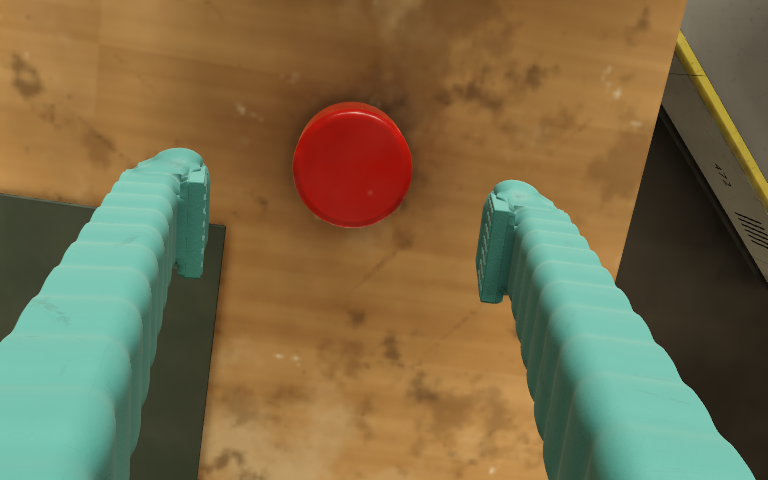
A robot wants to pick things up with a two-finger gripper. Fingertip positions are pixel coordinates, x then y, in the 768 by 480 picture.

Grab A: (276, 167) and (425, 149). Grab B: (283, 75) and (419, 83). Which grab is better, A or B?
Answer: A

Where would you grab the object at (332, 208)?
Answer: [[277, 167], [424, 155]]

